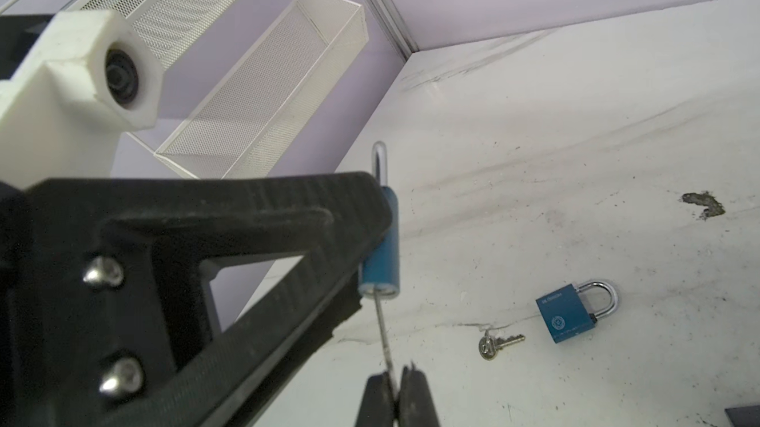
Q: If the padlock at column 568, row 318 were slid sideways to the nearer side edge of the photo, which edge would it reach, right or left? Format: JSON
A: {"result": "right"}
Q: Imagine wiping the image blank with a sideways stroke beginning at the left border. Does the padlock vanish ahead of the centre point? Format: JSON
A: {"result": "no"}
